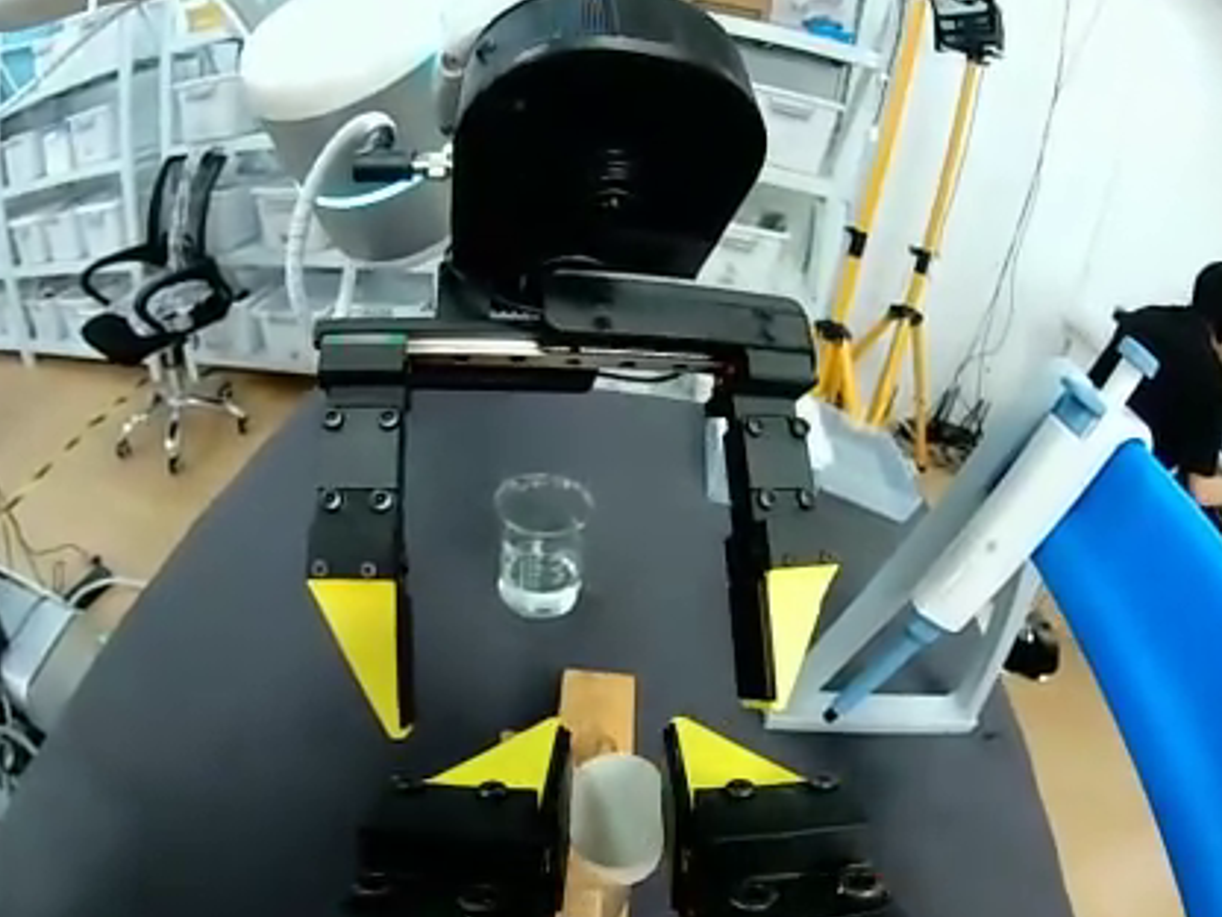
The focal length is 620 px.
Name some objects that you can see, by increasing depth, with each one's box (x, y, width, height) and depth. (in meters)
1. white storage bin: [176, 73, 77, 68], 1.392 m
2. white storage bin: [755, 85, 88, 88], 1.437 m
3. black office chair: [79, 153, 171, 320], 1.512 m
4. white storage bin: [256, 188, 64, 68], 1.636 m
5. white storage bin: [699, 223, 91, 71], 1.661 m
6. white storage bin: [206, 188, 55, 65], 1.705 m
7. yellow tripod: [855, 56, 129, 414], 1.782 m
8. white storage bin: [256, 303, 58, 64], 1.873 m

